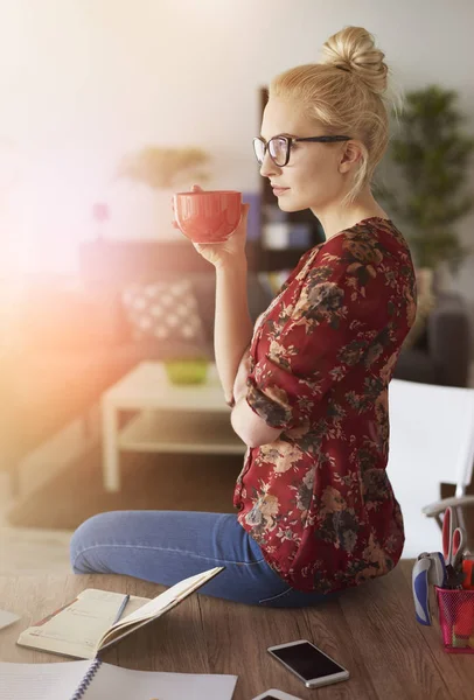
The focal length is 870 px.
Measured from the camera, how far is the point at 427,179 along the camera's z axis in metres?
6.11

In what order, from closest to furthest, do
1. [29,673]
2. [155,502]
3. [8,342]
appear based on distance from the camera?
[29,673], [155,502], [8,342]

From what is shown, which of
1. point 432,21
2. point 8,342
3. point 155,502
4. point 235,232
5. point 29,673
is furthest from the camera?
point 432,21

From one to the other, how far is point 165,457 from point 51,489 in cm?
60

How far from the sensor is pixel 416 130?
6.19 m

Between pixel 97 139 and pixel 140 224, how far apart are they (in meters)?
0.68

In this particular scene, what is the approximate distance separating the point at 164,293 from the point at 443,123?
261cm

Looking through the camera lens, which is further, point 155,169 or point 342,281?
point 155,169

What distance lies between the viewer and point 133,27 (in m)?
6.13

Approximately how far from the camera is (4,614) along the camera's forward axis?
1.26 meters

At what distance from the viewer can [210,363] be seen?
13.3 ft

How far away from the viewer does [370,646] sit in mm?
1198

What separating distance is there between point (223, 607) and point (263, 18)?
558 centimetres

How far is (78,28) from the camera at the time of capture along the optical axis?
6.11 metres

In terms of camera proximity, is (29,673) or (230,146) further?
(230,146)

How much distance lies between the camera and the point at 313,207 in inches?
51.5

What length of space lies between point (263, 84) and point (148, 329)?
2.45 metres

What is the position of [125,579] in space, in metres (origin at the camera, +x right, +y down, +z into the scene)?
(-0.18, 0.37, 1.41)

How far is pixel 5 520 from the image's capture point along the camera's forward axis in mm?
3170

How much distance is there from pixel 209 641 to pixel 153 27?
5640 mm

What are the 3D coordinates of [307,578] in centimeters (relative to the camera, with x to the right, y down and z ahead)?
(10, 34, 127)

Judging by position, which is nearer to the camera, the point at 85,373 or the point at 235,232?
the point at 235,232

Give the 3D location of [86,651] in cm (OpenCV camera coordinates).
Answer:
(-20, 40, 115)
